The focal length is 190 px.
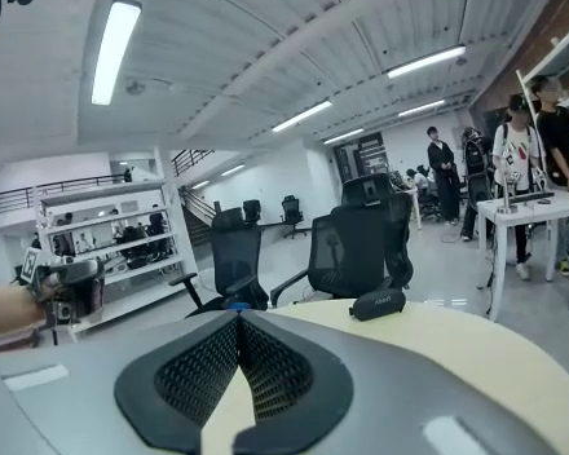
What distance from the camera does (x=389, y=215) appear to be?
1212mm

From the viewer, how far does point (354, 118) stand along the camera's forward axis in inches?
199.87

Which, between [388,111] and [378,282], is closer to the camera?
[378,282]

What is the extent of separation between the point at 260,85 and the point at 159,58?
1.582 m

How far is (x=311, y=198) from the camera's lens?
5081 millimetres

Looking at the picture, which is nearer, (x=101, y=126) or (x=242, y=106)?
(x=101, y=126)

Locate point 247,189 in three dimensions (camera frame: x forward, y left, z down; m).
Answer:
(5.634, 1.074, -1.139)

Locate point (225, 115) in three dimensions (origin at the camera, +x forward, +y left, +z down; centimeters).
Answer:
(315.6, 101.7, -208.5)

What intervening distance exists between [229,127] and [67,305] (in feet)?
13.931

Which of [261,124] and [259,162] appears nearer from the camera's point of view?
[261,124]

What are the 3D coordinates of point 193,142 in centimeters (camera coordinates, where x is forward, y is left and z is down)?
(354.3, 185.5, -179.7)

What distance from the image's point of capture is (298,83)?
2782 millimetres

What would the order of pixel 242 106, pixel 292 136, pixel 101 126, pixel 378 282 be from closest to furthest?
pixel 378 282 < pixel 101 126 < pixel 242 106 < pixel 292 136

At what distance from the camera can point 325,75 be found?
8.898ft

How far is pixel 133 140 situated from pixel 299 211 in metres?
4.214

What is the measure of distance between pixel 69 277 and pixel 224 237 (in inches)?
52.99

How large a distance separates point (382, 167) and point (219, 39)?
555.5 cm

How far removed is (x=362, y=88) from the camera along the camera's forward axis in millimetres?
3285

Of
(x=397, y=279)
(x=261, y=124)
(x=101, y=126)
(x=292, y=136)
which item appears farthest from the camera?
(x=292, y=136)

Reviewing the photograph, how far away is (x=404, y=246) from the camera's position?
4.393 ft

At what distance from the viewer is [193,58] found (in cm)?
157.3

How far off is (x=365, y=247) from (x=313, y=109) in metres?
2.878

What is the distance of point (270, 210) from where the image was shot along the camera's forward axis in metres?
5.595
